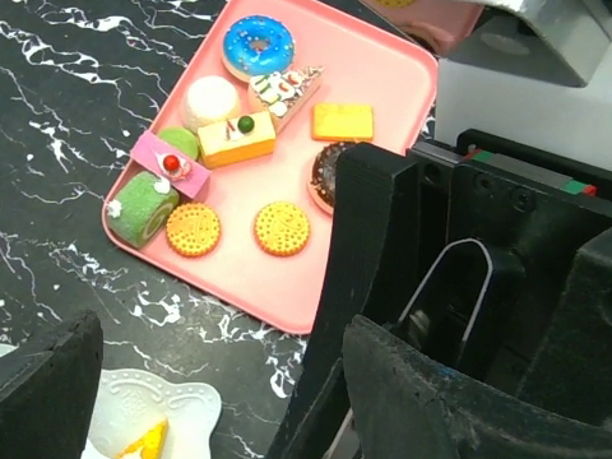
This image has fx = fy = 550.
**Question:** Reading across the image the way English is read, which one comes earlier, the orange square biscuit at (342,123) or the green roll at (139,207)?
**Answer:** The green roll

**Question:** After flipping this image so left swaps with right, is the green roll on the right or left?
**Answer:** Right

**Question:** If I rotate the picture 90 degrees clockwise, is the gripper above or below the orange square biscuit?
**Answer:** Above

